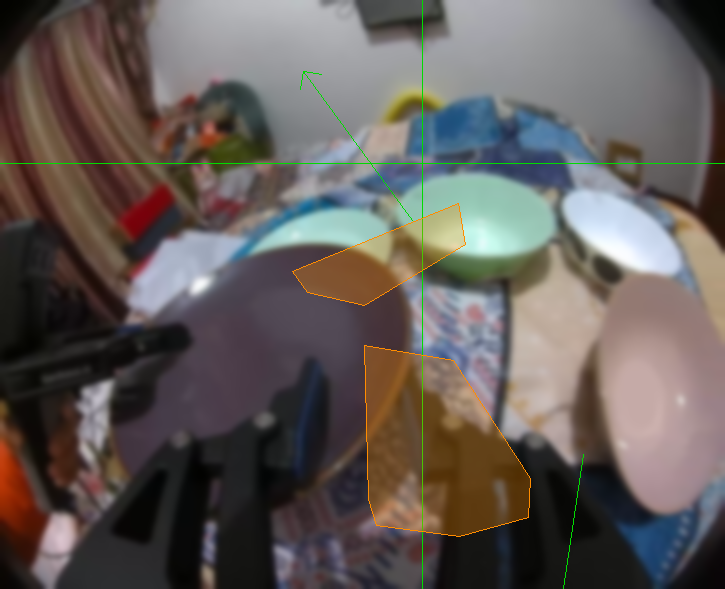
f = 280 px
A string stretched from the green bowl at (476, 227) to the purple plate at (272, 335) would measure 230 millimetres.
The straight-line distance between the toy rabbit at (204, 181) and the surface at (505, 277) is 1036 millimetres.
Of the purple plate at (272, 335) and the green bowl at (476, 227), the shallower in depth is the purple plate.
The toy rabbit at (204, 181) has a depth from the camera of 865 millimetres.
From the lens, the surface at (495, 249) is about 246 millimetres away.
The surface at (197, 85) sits 1262 millimetres from the camera.
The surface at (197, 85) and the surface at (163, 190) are 1172 millimetres apart.
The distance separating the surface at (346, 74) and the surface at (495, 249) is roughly 1481 millimetres.
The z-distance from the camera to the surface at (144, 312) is 609 millimetres.
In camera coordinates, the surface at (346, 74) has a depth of 1139 millimetres.
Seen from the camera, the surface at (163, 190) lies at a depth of 850 millimetres.
